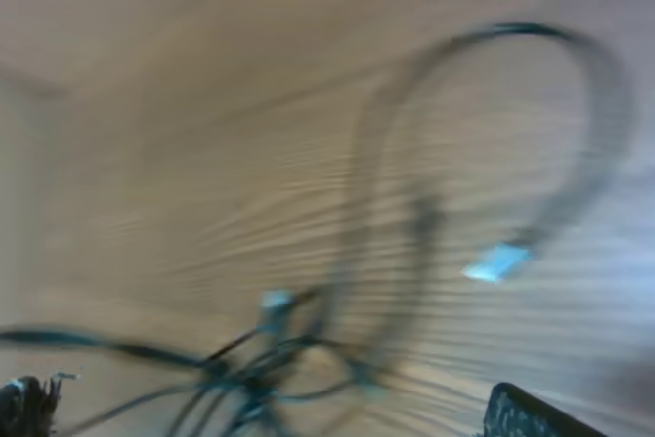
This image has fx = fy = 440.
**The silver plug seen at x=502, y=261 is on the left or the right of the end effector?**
Right.

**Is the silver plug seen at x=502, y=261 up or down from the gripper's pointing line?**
Down.

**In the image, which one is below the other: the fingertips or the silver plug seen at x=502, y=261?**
The fingertips.

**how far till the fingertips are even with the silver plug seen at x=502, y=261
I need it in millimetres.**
151 millimetres.

